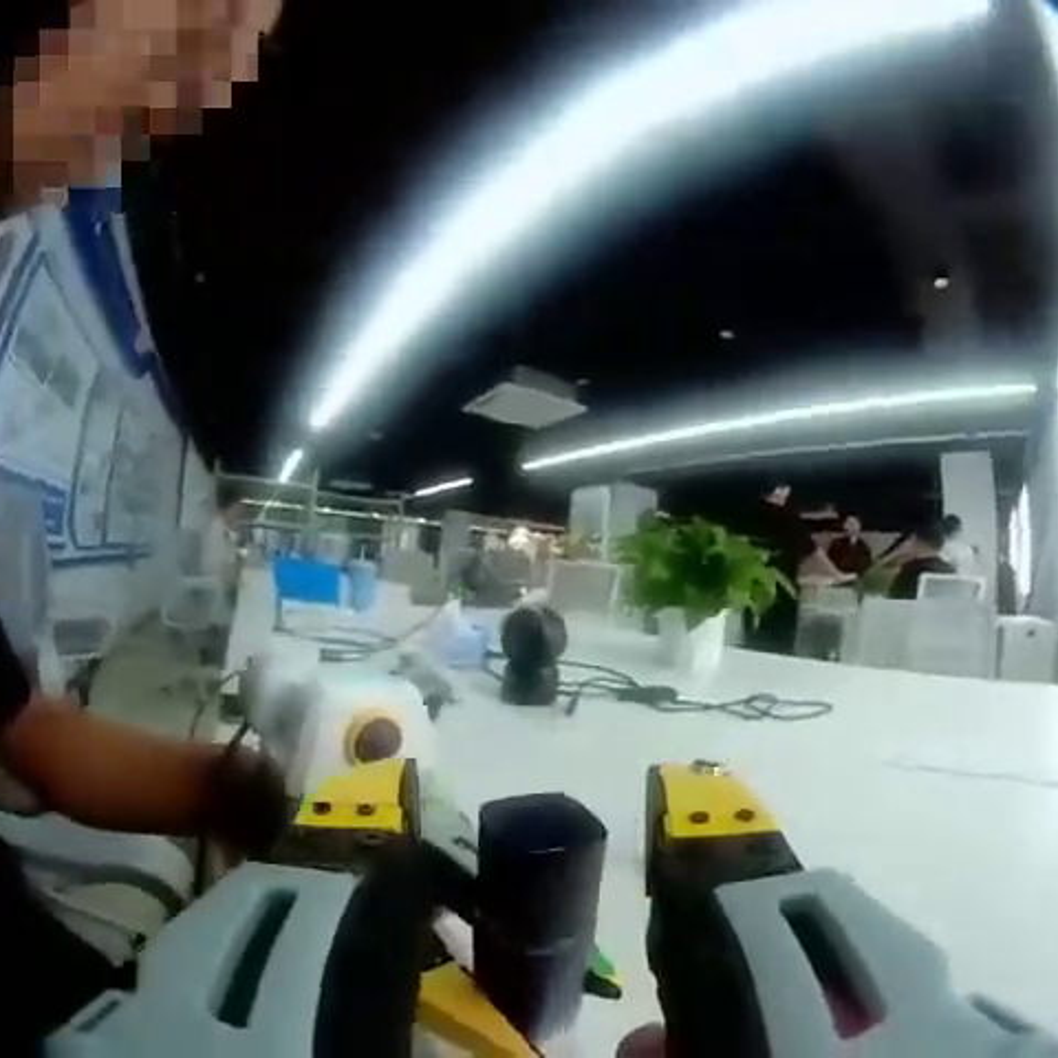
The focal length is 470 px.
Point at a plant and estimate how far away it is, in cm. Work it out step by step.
Pixel: (697, 567)
Endpoints: (688, 622), (721, 527)
Size in pixels = sqrt((721 - 688)^2 + (622 - 527)^2) = 101 px
True size ≈ 20.2 cm
Depth = focal length * true size / size in pixels = 470 * 20.2 / 101 = 94.0 cm
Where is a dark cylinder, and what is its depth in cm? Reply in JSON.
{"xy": [541, 843], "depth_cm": 8.6}
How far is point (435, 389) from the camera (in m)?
4.039
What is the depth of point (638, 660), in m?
1.020
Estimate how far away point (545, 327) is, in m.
3.079
